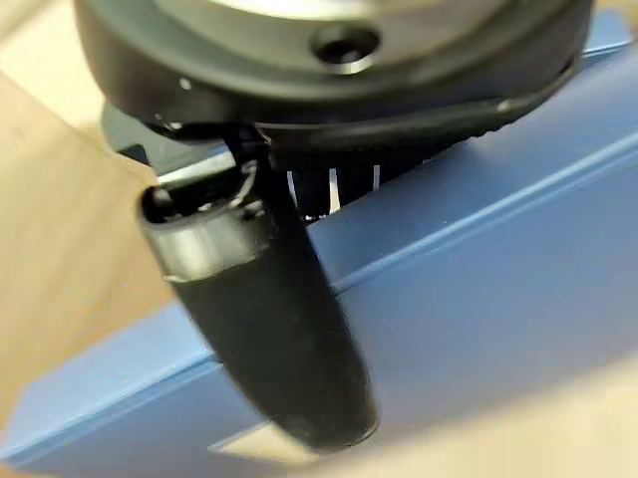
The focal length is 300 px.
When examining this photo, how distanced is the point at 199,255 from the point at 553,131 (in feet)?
0.352

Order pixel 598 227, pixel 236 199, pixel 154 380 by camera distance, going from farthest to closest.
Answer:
pixel 154 380 → pixel 598 227 → pixel 236 199

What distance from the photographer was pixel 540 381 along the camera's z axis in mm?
141

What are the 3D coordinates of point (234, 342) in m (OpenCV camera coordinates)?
(-0.021, 0.023, 0.073)

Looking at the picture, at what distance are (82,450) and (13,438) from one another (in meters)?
0.030

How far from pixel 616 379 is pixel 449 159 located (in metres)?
0.220

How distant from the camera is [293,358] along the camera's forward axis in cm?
7.8

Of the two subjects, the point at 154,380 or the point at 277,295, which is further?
the point at 154,380

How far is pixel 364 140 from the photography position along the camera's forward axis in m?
0.063

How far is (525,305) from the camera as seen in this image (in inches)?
4.29

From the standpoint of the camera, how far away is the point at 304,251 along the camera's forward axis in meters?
0.073

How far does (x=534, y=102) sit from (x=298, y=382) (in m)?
0.087

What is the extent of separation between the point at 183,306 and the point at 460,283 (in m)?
0.083

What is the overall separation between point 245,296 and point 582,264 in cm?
10.8

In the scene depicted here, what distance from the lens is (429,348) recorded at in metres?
0.120

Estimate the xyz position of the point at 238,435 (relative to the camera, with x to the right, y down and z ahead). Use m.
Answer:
(-0.029, 0.067, 0.107)

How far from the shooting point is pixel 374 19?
0.152 feet

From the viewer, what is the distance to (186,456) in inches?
5.74

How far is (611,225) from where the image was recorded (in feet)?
0.290

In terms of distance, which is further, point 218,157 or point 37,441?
point 37,441

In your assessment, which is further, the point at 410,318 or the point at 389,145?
the point at 410,318

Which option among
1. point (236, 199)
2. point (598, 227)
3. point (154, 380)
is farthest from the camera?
point (154, 380)

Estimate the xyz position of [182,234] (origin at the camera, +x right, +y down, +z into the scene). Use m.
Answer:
(-0.027, -0.003, 0.060)
